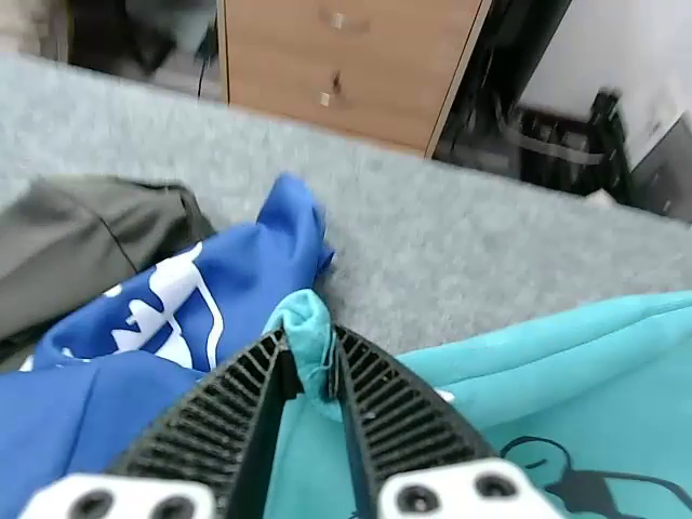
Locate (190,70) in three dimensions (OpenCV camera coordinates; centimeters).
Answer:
(-37.3, -48.1, 130.0)

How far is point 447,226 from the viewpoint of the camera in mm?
350

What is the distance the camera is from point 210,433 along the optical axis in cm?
8.8

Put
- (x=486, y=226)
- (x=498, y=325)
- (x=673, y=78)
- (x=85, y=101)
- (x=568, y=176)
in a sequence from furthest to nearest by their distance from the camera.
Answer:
(x=568, y=176), (x=673, y=78), (x=85, y=101), (x=486, y=226), (x=498, y=325)

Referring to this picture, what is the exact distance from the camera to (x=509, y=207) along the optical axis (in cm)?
36.6

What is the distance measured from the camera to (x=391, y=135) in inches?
42.55

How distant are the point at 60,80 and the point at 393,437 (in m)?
0.465

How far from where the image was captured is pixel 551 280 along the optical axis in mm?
325

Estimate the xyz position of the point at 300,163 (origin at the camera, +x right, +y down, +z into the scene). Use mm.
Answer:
(-25, -70, 383)

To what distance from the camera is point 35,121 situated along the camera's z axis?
0.399 metres

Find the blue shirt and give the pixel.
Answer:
(163, 325)

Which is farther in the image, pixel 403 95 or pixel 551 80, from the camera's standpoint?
pixel 551 80

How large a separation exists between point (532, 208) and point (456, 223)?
62 millimetres

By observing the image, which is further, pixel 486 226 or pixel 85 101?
pixel 85 101

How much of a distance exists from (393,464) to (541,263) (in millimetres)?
286

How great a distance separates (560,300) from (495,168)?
0.993 m

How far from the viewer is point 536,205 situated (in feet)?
1.208

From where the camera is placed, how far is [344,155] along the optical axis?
392 mm
